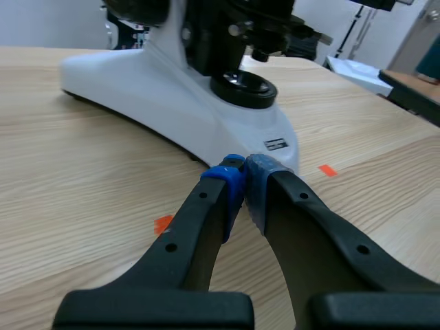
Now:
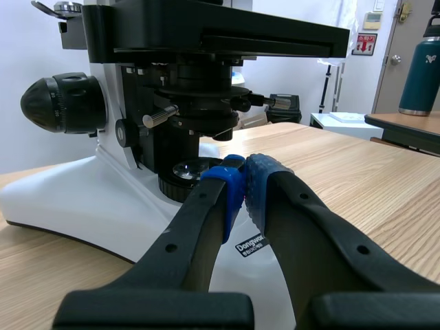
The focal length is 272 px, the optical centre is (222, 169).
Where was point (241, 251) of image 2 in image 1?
[267, 146]
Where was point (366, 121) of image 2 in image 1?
[379, 76]
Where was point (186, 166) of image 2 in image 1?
[235, 75]
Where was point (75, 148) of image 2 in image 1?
[82, 38]
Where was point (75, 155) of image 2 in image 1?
[81, 44]
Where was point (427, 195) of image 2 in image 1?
[408, 150]
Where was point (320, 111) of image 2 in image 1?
[336, 56]
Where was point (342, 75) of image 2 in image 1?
[372, 20]
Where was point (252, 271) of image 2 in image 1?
hidden
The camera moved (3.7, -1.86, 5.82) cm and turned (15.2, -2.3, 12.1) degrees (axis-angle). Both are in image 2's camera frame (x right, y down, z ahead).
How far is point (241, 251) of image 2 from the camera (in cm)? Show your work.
Same point in image 1: (267, 146)
Lens distortion: small
Corrected for the turn = (267, 146) rotated by (-15.2, 2.3, -12.1) degrees = (280, 208)
Parallax in y = 208 − 251 = -43 px
Pixels from centre = 208 − 169 = 39 px
Depth = (focal length × move down − pixels from centre × move ahead) / parallax = (272 × (-1.86) − 39 × 5.82) / (-43) = (-505.92 − 226.98) / (-43) = -732.9 / (-43) = 17.0 cm
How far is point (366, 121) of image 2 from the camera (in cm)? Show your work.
Same point in image 1: (379, 76)
Lens distortion: small
Corrected for the turn = (379, 76) rotated by (-15.2, 2.3, -12.1) degrees = (368, 120)
Parallax in x = 368 − 366 = 2 px, too small to triangulate
Estimated depth ≈ 87.6 cm
